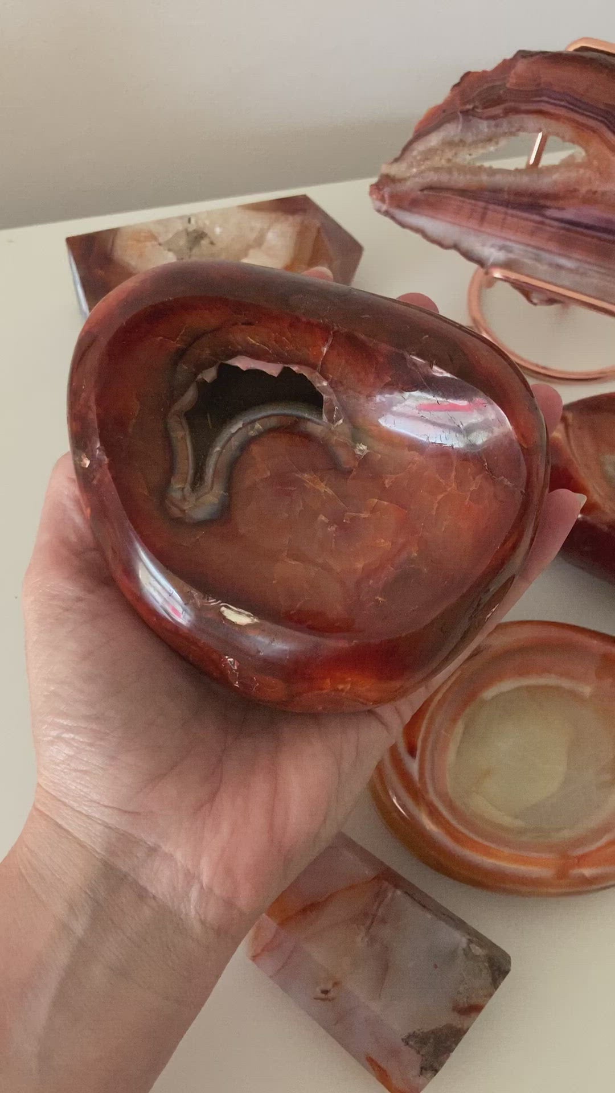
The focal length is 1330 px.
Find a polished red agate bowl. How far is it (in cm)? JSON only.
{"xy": [301, 478], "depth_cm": 31.3}
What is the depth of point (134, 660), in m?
0.310
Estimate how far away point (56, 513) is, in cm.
33.6
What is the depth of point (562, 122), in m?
0.358
